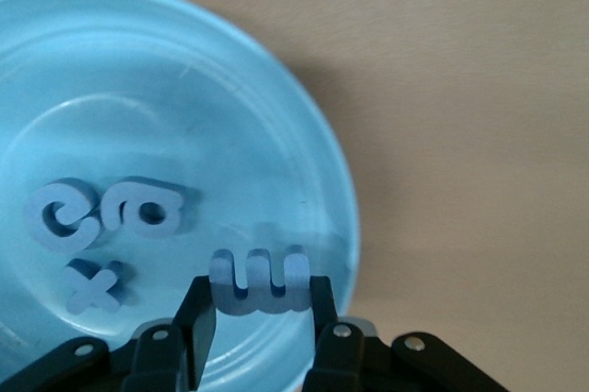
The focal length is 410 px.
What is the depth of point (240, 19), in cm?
16.5
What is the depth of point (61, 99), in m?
0.167
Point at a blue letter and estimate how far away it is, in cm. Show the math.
Pixel: (262, 279)
Opposite edges: (258, 249), (261, 311)
Apparent size = sqrt((261 - 258)**2 + (311 - 249)**2) = 62 px
Real size ~ 2.2 cm
Distance from the camera = focal length * real size / apparent size = 410 * 2.2 / 62 = 14.5 cm
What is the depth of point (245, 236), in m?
0.181
